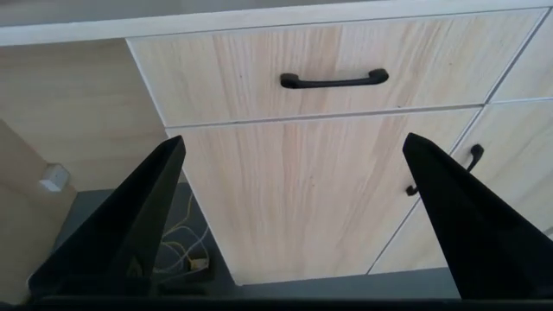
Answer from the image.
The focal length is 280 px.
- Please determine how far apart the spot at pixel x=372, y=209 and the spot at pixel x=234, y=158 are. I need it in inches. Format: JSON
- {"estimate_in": 15.9}
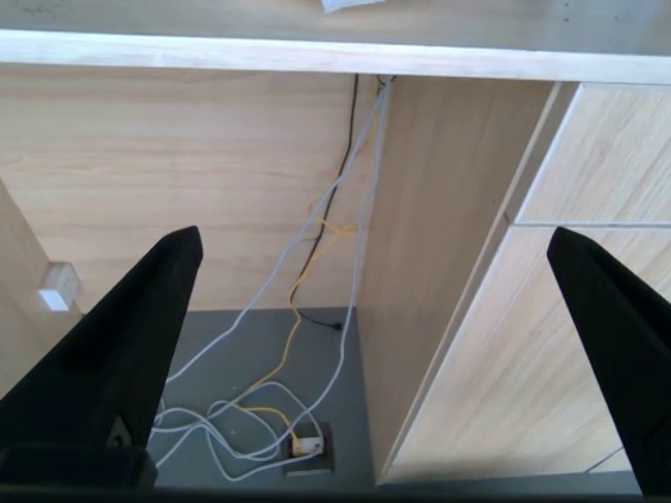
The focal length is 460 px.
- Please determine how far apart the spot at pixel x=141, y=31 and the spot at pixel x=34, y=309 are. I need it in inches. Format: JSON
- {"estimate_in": 38.0}
